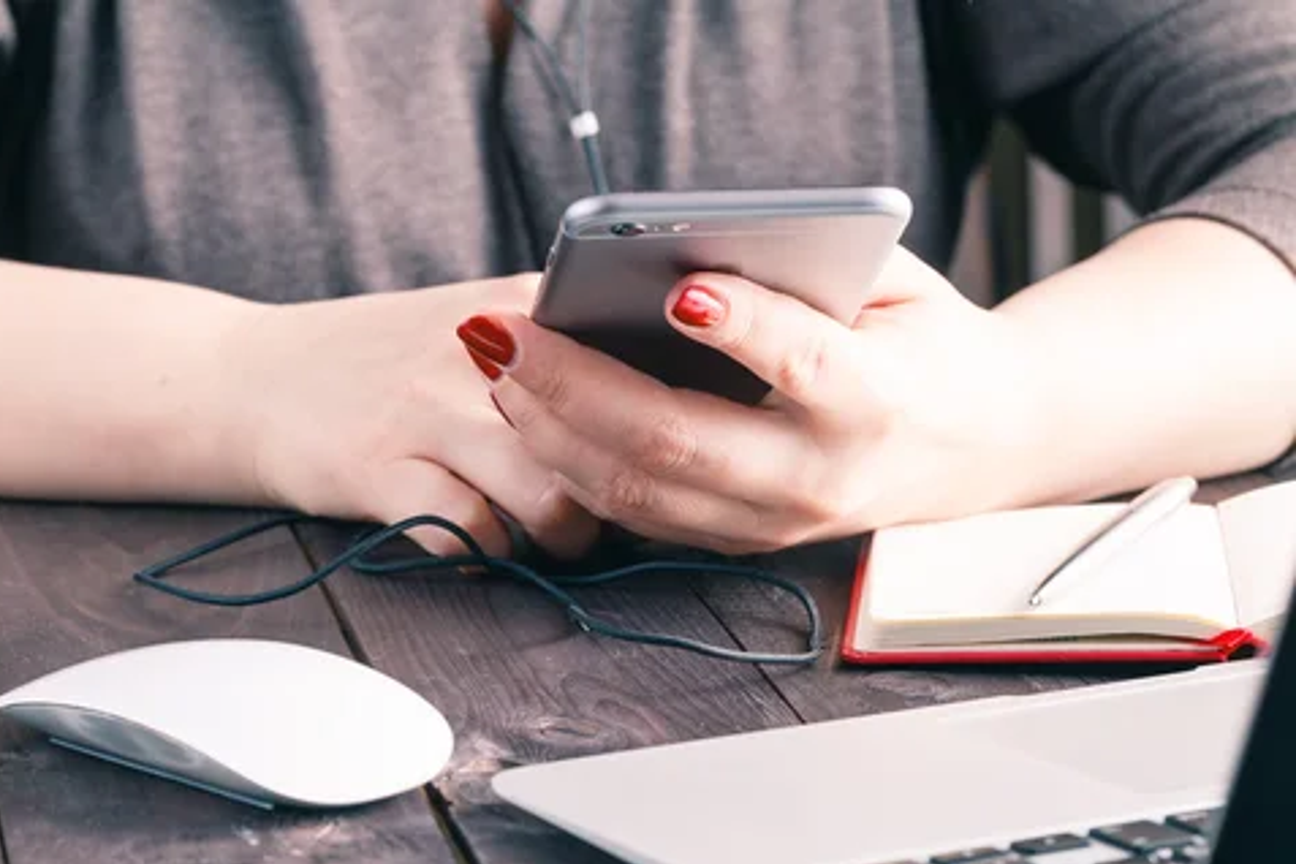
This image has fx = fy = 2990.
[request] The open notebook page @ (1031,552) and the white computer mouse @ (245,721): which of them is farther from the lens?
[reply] The open notebook page, by depth.
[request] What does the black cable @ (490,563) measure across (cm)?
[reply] Probably around 0.4 centimeters.
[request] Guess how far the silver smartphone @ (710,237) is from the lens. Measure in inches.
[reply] Estimated at 29.5 inches.
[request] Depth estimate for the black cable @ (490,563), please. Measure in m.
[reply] 0.862 meters.
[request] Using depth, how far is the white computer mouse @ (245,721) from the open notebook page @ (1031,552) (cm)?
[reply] About 24.4 centimeters, straight-line.
